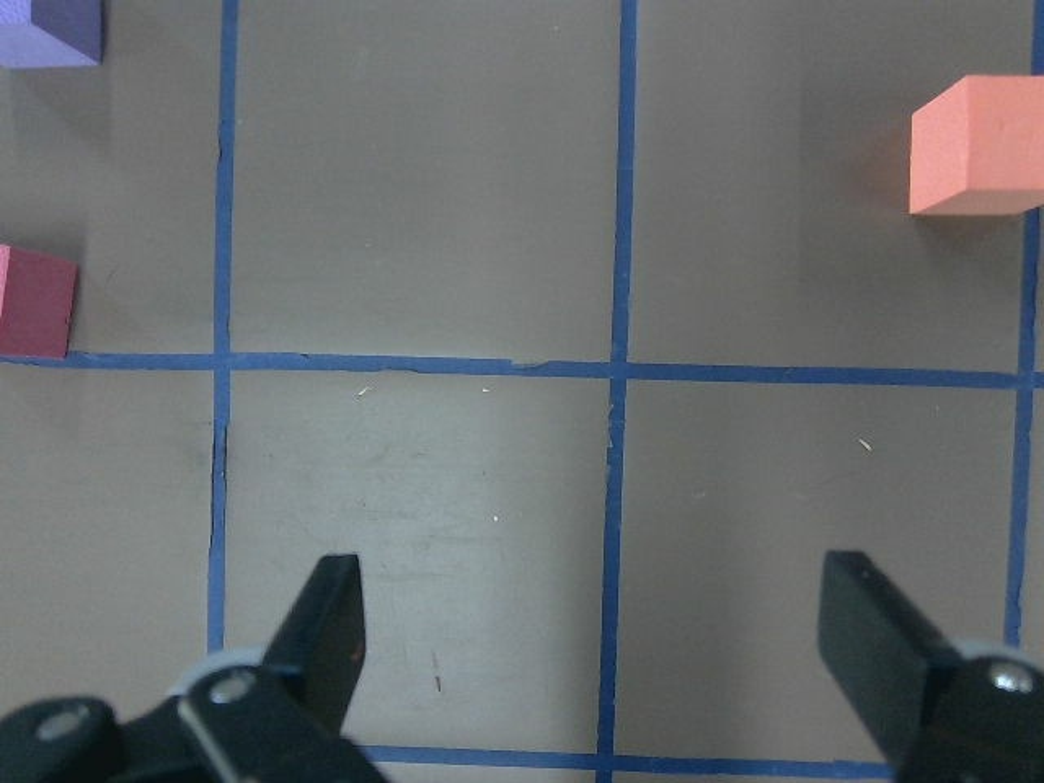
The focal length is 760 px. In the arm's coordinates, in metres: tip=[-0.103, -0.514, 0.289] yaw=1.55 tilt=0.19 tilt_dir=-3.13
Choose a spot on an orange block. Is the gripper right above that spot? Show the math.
Orange block: pixel (976, 142)
Spot straight below the gripper: (570, 446)
Gap right in the image: about 0.207 m
Gap up in the image: about 0.158 m
Image right, in the arm's axes = (cos(yaw), sin(yaw)) = (cos(1.55), sin(1.55)) = (0.021, 1.000)
Image up, in the arm's axes = (-sin(yaw), cos(yaw)) = (-1.000, 0.021)
Move = gap right * image right + gap up * image up = 0.207 * (0.021, 1.000) + 0.158 * (-1.000, 0.021) = (-0.154, 0.210) m
Target = tip + move = (-0.103, -0.514) + (-0.154, 0.210) = (-0.257, -0.304) m
Length of the move = sqrt((-0.154)^2 + 0.210^2) = 0.260 m
Lined up (within 0.02 m)? 0.260 >= 0.02, so no
